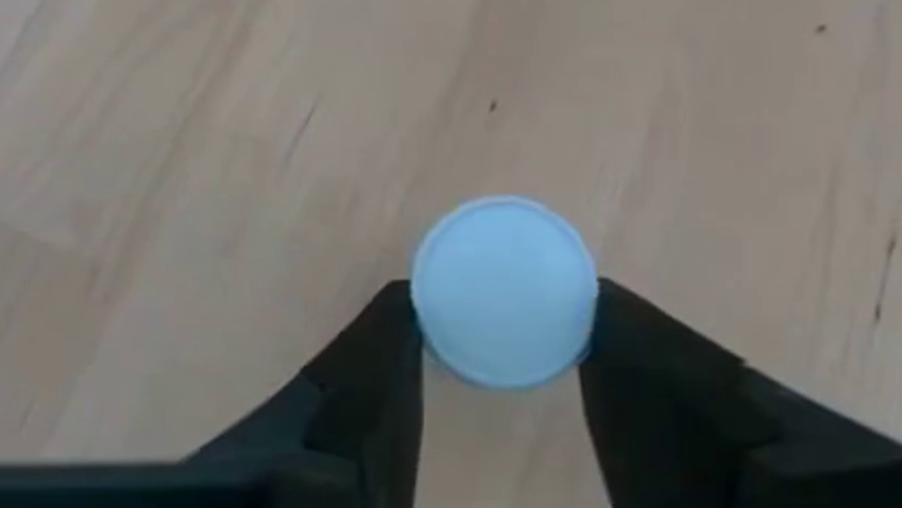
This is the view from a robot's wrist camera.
What depth does the camera see the white cap located at (506, 278) at? Roughly is fine. Reply in plain English.
Answer:
The white cap located at (506, 278) has a depth from the camera of 95 mm.
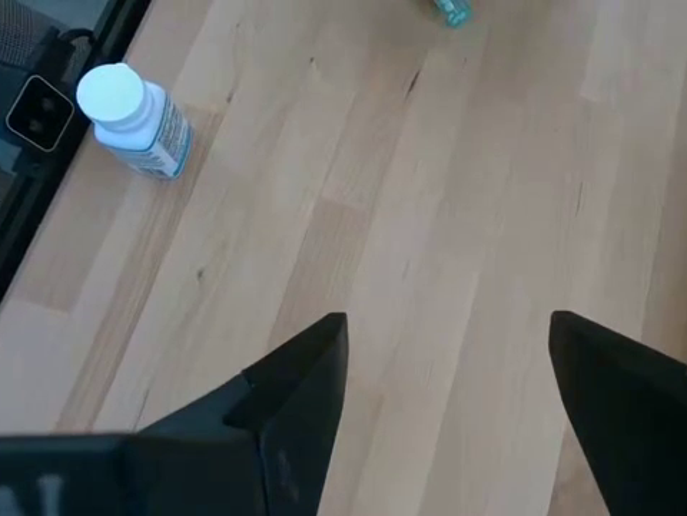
What depth does the camera see the white cap located at (113, 86) at? Roughly is fine. Reply in plain English.
Answer:
The white cap located at (113, 86) has a depth from the camera of 292 mm.
